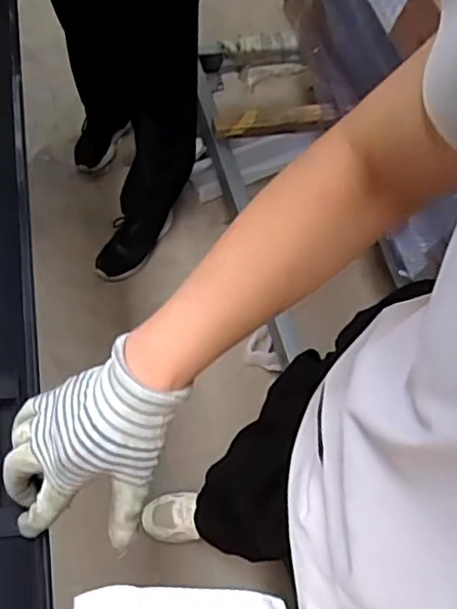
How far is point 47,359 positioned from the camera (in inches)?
54.97

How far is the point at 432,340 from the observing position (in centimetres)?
29.4

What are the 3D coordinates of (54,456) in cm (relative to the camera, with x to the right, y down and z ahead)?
(-12.1, 10.6, 39.1)

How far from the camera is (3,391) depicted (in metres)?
0.477

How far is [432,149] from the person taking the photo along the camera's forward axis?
0.387m

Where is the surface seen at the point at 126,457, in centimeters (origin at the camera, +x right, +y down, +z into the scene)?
(-7.0, 10.3, 38.9)

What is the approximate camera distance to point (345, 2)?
1.409m

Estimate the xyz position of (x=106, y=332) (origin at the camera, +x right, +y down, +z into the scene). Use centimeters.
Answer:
(-30.6, 7.4, 143.2)

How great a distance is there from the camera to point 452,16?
32.0 centimetres

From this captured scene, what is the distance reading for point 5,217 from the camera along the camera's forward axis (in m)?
0.635

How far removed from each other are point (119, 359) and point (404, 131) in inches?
8.48

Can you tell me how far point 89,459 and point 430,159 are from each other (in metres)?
0.274

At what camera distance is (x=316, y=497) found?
1.370ft

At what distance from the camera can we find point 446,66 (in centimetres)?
31.9
